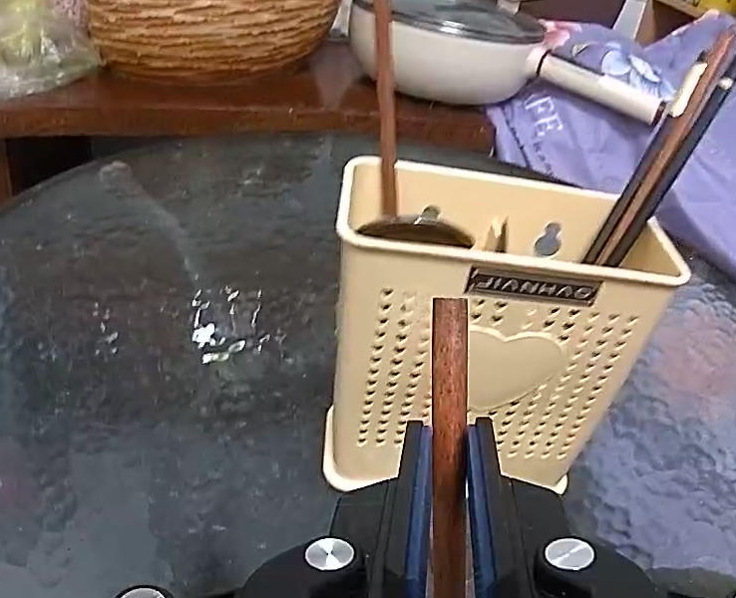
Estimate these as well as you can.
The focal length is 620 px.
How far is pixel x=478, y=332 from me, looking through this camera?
In this image, the depth of pixel x=478, y=332 is roughly 24.1 centimeters.
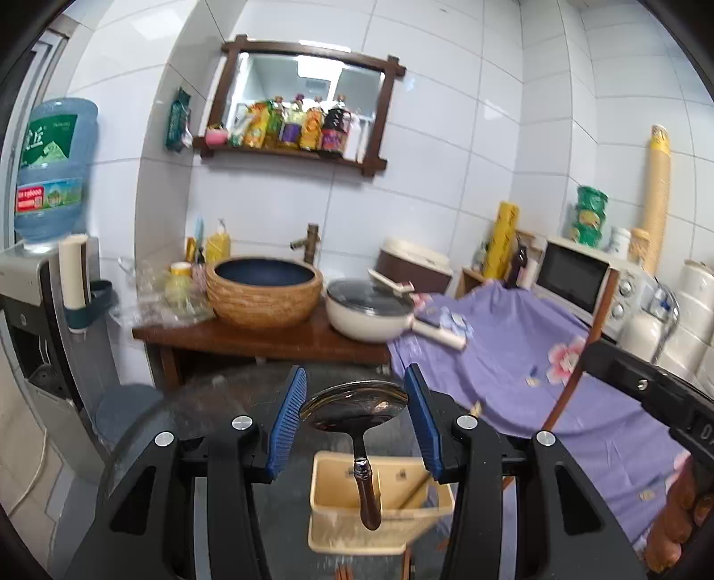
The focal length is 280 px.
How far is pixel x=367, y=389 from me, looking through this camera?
In this image, the depth of pixel x=367, y=389 is roughly 12.2 centimeters.
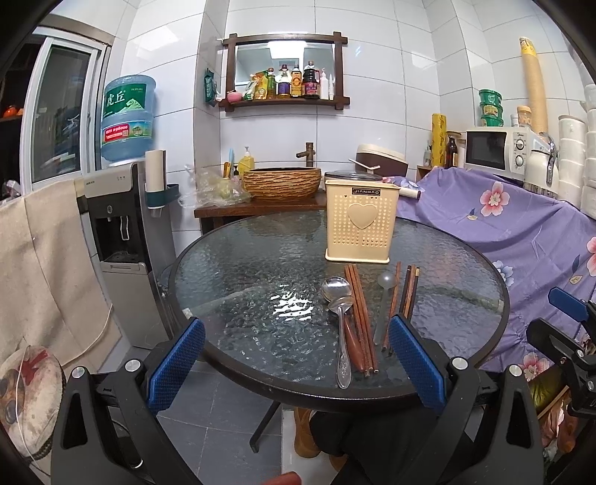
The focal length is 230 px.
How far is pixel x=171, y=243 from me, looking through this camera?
In this image, the depth of pixel x=171, y=243 is roughly 104.4 centimeters.
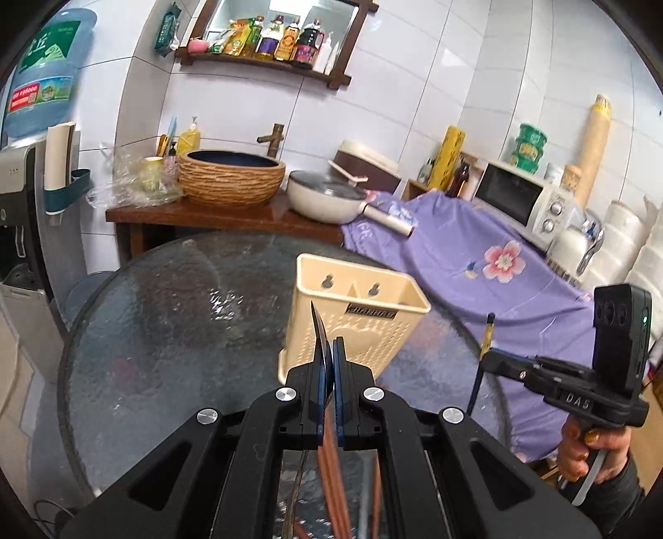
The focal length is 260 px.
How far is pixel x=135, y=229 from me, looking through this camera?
In this image, the depth of pixel x=135, y=229 is roughly 61.3 centimeters.
